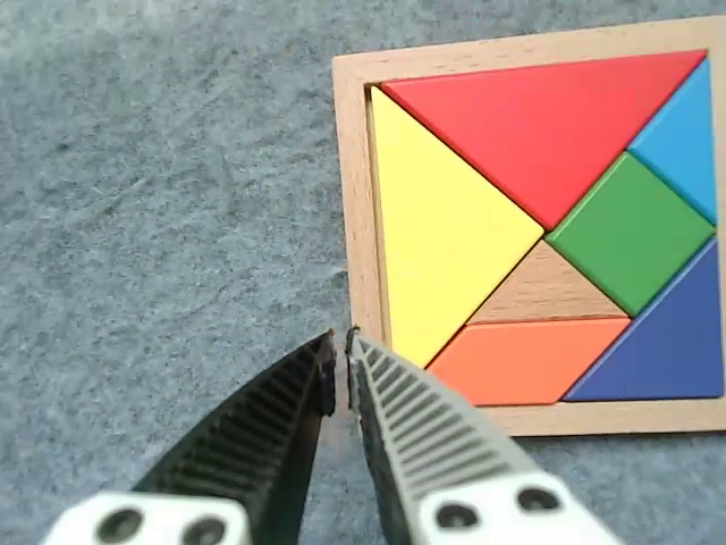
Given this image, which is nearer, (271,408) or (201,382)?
(271,408)

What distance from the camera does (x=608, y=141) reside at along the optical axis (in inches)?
5.92

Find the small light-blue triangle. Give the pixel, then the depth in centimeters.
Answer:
(686, 126), 14.9 centimeters

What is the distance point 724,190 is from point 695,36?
0.045 meters

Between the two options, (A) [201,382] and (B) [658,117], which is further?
(A) [201,382]

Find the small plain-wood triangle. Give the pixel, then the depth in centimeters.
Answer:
(550,298), 15.3 centimeters

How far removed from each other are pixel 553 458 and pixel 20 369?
182mm

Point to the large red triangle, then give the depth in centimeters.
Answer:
(546, 114), 15.2 centimeters

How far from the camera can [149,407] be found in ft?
0.575

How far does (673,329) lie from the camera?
0.498 feet

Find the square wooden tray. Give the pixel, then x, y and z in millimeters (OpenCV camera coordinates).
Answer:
(355, 170), at (-2, -32, 160)

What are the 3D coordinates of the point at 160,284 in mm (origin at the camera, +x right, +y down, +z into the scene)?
(-68, 4, 174)

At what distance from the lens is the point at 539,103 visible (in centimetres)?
15.2

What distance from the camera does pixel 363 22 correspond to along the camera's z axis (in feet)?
0.541

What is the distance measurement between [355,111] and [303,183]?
1.12 inches

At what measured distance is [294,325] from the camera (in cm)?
17.0

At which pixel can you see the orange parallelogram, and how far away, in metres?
[522,358], 0.155 metres

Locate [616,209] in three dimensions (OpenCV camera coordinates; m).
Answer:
(0.075, -0.019, 0.151)

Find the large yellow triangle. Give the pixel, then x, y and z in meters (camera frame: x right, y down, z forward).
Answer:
[437, 245], at (0.023, -0.009, 0.156)

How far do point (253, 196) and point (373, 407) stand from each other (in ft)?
0.305

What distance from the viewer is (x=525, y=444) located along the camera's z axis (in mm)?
164

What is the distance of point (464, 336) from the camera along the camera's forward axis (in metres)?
0.157
